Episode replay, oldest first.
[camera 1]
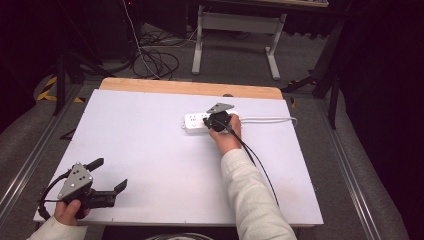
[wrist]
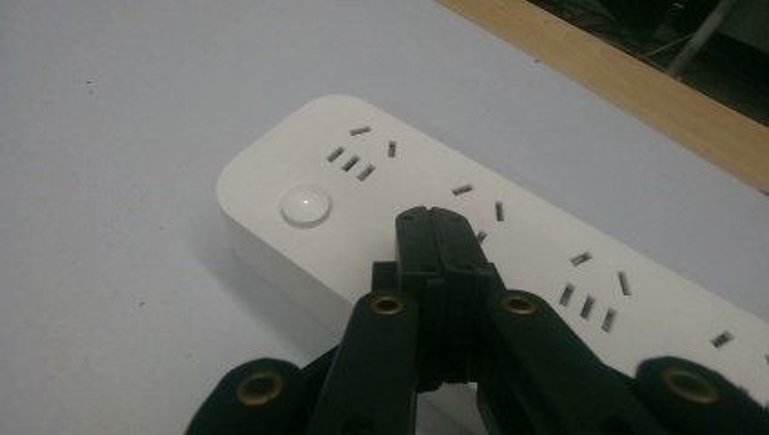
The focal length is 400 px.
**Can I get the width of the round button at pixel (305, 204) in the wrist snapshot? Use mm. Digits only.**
14

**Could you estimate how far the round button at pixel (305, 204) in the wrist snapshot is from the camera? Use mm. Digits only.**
117

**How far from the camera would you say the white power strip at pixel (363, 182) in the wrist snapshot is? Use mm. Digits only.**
125

